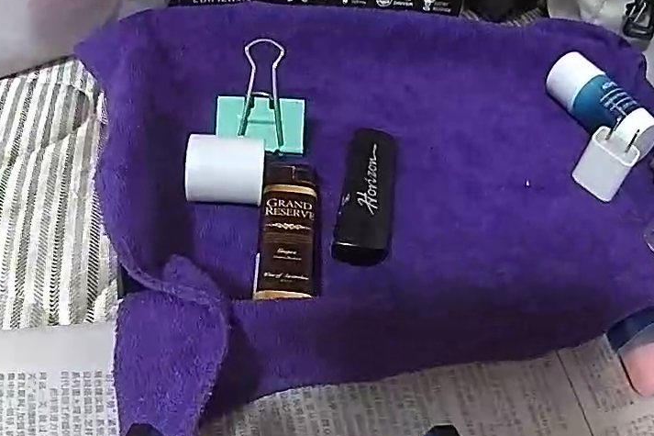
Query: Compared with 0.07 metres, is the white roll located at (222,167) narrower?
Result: Yes
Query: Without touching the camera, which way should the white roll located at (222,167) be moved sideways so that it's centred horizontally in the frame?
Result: Right
